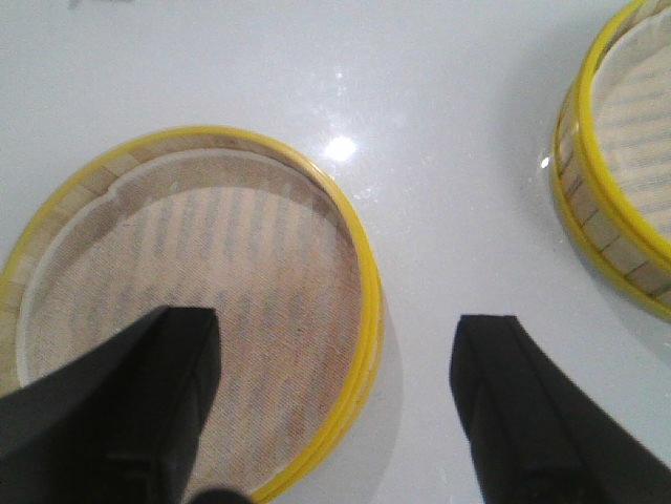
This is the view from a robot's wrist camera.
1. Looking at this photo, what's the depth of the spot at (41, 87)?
~0.427 meters
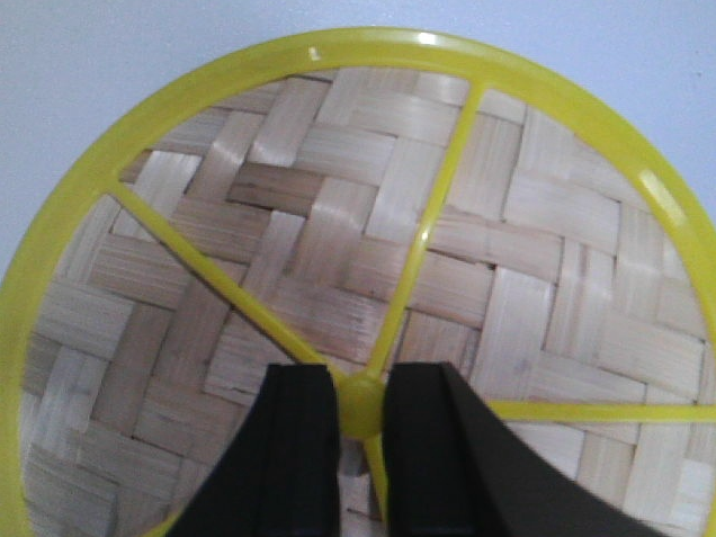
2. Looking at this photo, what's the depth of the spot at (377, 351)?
~0.137 meters
